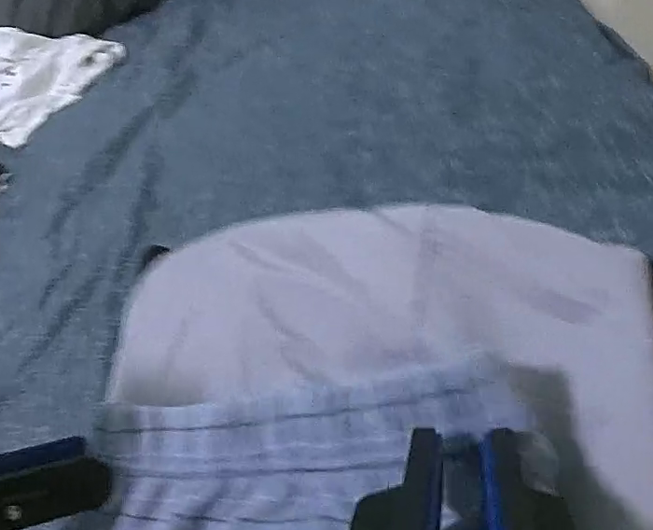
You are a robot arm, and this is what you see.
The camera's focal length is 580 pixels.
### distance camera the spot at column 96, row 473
Estimated at 178 millimeters.

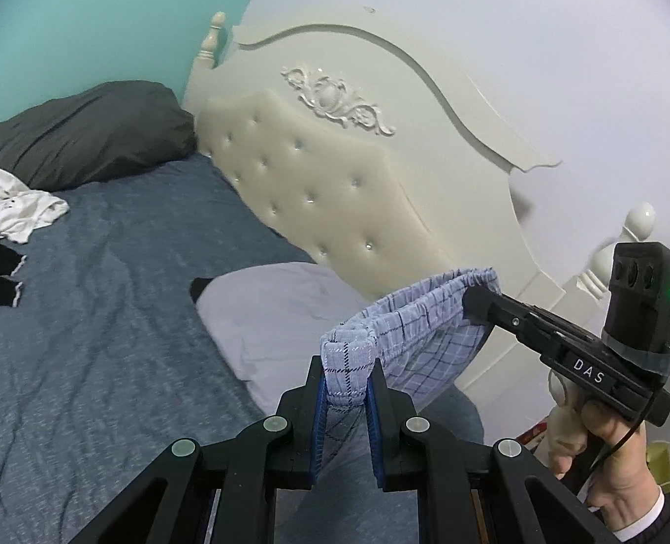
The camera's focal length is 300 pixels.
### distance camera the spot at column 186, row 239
Estimated at 694 millimeters.

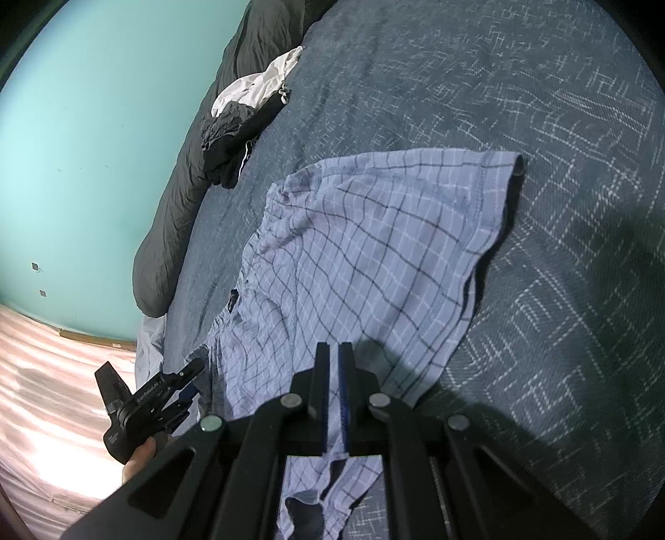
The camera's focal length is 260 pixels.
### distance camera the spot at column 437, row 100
Estimated at 115 millimeters.

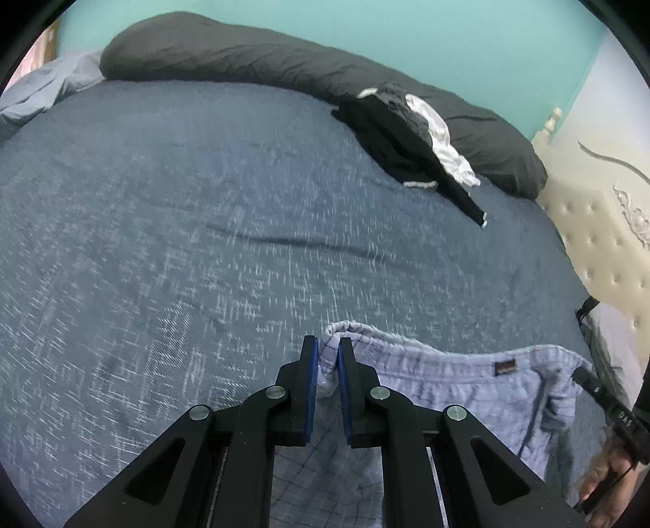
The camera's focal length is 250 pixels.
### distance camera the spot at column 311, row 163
Estimated at 342 millimeters.

